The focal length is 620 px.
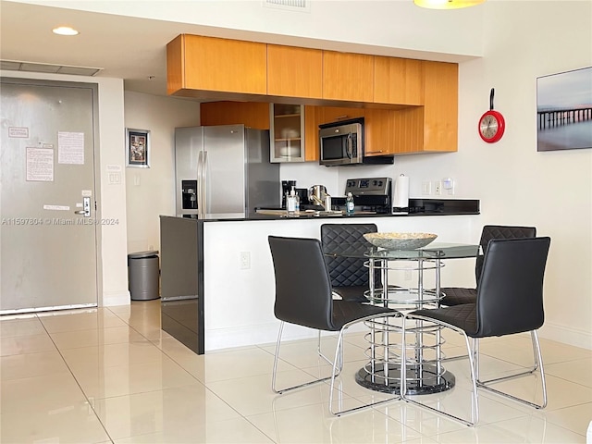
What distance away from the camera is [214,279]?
4.32 meters

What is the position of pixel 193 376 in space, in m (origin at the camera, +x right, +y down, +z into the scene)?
(-0.61, 0.92, 3.69)

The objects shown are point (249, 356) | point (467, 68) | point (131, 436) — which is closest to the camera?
point (131, 436)

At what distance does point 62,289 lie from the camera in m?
5.86

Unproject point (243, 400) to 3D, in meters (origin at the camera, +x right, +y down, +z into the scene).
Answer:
(-0.27, 0.93, 3.24)

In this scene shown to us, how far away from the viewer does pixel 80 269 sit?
19.5ft

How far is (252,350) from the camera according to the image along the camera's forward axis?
4.29m

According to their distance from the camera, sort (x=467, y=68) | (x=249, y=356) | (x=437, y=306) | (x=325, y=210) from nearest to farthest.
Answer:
(x=437, y=306) → (x=249, y=356) → (x=467, y=68) → (x=325, y=210)

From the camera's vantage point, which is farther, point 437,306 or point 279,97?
point 279,97

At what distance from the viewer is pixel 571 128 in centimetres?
430

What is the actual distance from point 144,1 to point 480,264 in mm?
2680

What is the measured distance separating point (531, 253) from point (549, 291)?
1794 mm

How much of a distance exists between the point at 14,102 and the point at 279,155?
9.23 feet

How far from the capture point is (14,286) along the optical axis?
223 inches

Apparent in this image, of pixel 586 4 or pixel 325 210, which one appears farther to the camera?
pixel 325 210

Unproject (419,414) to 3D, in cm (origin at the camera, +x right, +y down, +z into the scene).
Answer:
(60, 94, 301)

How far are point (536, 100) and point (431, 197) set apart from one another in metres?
1.42

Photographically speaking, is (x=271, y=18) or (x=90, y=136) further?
(x=90, y=136)

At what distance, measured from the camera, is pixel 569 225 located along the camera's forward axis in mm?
4387

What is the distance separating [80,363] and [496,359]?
2.68 meters

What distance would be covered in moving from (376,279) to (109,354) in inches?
74.2

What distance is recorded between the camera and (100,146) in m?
5.95

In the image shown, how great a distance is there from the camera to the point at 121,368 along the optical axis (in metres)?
3.85
